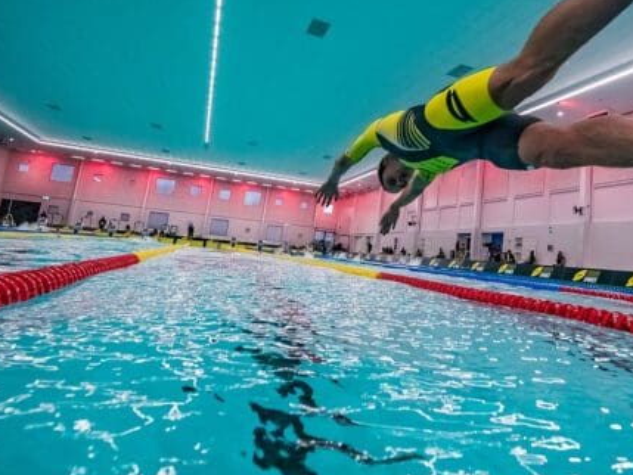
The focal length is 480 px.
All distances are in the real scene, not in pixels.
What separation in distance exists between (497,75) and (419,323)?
2689 mm

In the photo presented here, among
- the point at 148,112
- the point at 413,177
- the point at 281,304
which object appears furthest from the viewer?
the point at 148,112

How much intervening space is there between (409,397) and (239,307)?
2890 mm

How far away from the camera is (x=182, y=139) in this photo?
25205 millimetres

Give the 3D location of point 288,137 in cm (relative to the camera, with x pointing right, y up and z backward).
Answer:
(-109, 465, -2231)

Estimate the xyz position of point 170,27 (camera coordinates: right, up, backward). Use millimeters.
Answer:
(-3621, 5479, -12901)

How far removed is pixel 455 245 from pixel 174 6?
16429mm

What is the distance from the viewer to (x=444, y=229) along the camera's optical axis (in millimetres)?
24220

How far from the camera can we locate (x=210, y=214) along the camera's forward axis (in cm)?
3650

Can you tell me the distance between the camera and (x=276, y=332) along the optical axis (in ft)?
11.5

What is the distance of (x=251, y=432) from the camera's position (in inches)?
64.9

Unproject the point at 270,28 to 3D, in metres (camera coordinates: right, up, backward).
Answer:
(-1.06, 5.31, -12.14)

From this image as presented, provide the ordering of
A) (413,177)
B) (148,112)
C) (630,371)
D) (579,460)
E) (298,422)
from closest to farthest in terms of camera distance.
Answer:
(579,460) → (298,422) → (630,371) → (413,177) → (148,112)

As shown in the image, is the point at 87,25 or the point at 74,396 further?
the point at 87,25

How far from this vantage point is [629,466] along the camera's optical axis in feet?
4.51

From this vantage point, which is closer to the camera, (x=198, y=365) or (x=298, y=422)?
(x=298, y=422)

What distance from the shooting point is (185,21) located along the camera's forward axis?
40.8 feet

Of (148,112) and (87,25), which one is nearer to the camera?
(87,25)

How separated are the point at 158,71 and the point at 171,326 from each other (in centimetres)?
1459

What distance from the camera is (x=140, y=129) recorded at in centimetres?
2425

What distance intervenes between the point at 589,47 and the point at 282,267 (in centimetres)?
952

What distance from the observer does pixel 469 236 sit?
22.0m

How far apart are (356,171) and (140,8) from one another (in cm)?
1734
